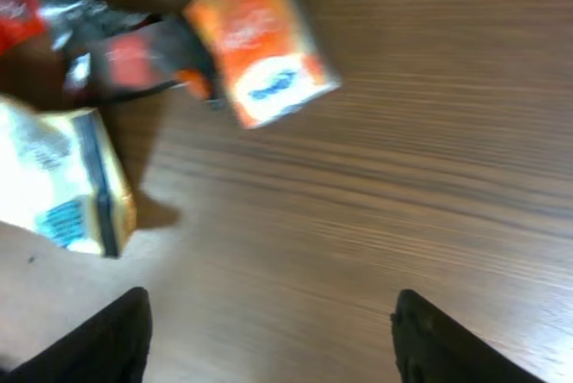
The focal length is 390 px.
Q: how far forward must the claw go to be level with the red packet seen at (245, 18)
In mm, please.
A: about 134 mm
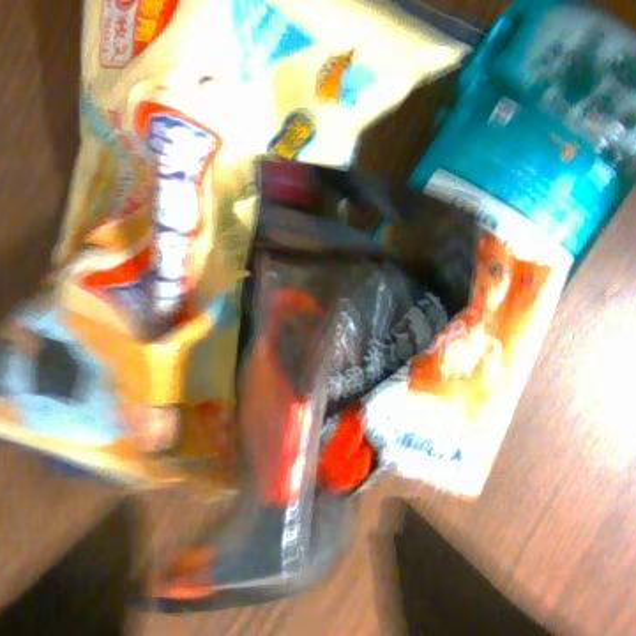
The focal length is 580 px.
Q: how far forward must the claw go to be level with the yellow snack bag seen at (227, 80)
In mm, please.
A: about 123 mm
